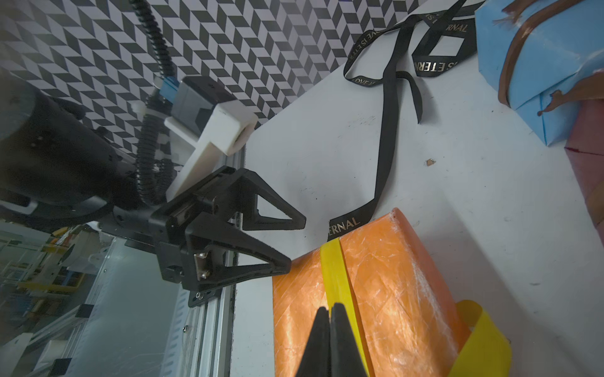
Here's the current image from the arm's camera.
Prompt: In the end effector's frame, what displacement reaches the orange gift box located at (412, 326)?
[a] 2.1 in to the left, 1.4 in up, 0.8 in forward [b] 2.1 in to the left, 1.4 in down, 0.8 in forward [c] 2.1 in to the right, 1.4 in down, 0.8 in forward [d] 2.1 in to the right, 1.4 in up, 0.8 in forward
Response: [c] 2.1 in to the right, 1.4 in down, 0.8 in forward

